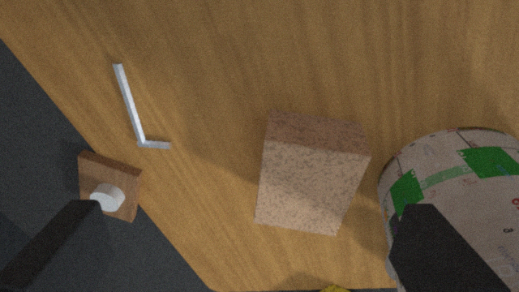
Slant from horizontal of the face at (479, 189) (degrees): 87
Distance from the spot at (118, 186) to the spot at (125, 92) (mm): 92
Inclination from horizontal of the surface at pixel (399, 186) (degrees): 86
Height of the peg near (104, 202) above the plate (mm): 10
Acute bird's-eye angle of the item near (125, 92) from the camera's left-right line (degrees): 90
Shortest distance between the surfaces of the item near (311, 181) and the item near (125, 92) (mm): 69
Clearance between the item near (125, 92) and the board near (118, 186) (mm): 28
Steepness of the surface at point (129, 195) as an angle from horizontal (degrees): 1
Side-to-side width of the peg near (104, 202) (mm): 24
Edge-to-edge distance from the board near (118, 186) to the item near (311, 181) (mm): 97
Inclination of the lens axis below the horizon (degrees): 52
